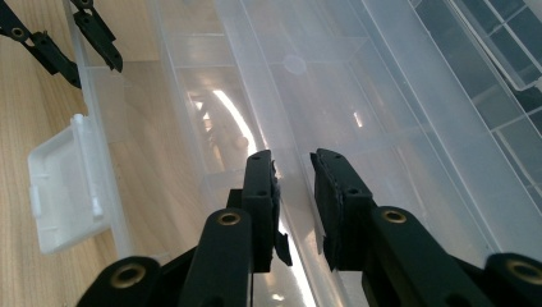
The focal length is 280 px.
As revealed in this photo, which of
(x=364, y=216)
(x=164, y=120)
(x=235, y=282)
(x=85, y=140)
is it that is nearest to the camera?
(x=235, y=282)

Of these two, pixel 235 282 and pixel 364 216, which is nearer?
pixel 235 282

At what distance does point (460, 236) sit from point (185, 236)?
233 millimetres

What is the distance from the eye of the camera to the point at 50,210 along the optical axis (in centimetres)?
16.8

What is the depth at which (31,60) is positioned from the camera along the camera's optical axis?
0.259 m

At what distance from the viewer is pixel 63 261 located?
0.675 ft

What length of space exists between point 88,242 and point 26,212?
5.0 cm

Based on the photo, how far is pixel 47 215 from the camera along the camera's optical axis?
0.167 m

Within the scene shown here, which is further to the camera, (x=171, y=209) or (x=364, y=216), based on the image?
(x=171, y=209)

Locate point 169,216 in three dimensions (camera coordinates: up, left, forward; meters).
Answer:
(-0.056, 0.090, 0.247)

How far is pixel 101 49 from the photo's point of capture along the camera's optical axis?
18.8 cm

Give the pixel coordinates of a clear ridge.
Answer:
(289, 211)

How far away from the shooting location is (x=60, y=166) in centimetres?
17.6

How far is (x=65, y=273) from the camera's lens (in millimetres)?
203

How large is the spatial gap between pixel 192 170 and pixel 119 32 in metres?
0.182

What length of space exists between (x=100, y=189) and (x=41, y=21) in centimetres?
24.8

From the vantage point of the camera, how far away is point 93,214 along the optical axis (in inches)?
5.64

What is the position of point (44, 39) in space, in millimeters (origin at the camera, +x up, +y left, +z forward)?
(72, 141, 171)
